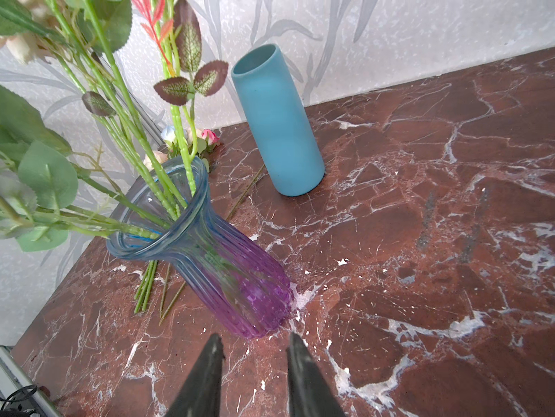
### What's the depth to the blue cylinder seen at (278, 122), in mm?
336 millimetres.

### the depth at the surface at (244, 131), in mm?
665 millimetres.

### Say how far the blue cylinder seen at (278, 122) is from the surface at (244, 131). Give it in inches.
14.0 inches.

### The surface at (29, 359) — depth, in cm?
44.0 centimetres.

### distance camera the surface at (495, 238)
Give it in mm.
296 millimetres.

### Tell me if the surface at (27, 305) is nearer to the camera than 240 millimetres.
No.

